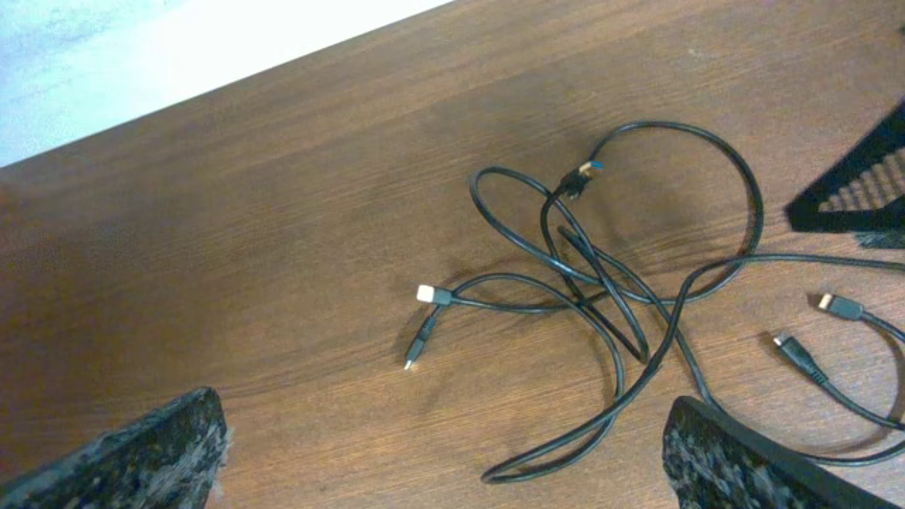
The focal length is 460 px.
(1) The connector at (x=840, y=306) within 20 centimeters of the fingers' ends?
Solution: no
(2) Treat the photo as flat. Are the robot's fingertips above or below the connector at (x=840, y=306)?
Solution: below
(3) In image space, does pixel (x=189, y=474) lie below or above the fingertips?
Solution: below
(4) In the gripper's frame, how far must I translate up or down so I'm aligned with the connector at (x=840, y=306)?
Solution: down: 12.5 centimeters
